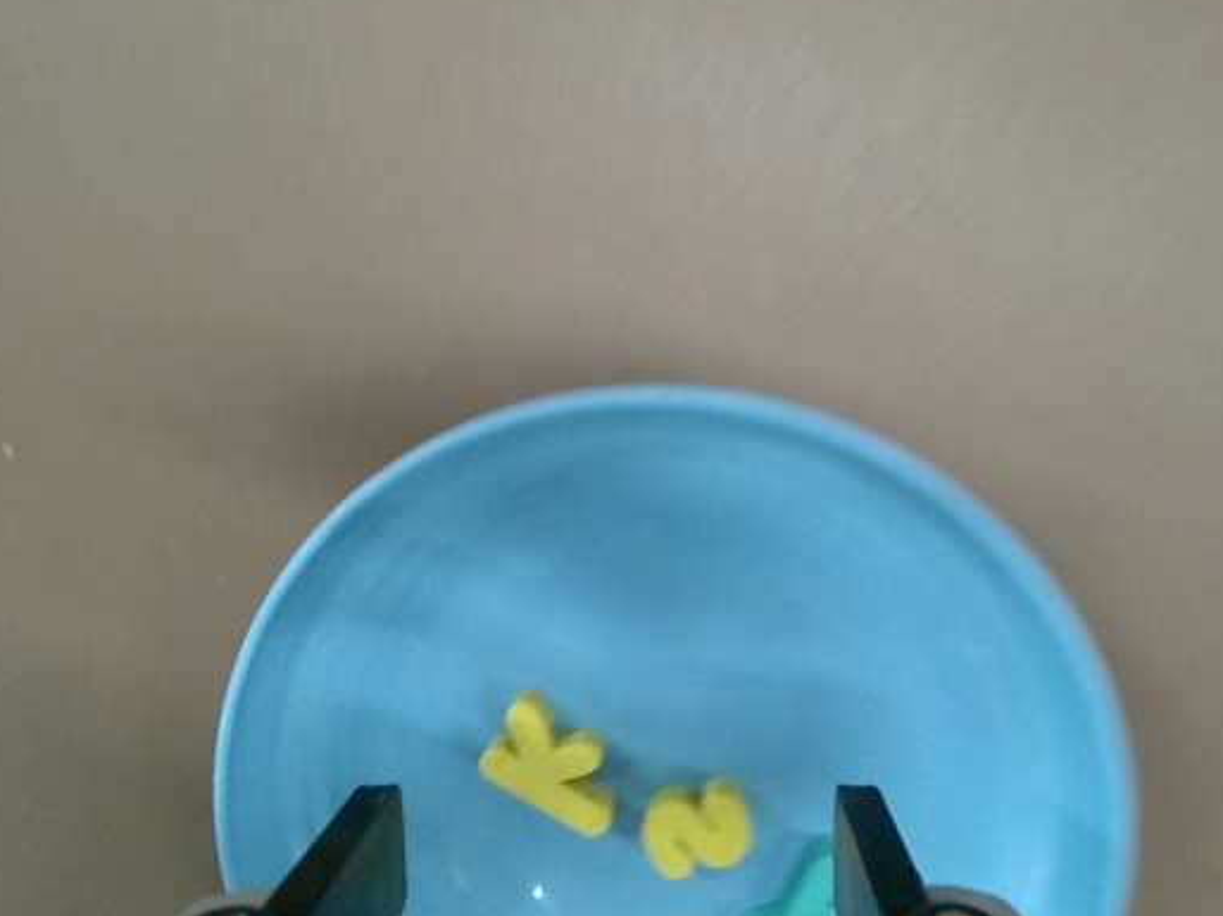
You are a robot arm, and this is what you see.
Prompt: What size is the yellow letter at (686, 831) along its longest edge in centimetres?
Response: 2.5 cm

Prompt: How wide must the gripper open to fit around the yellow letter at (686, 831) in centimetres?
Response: 1.8 cm

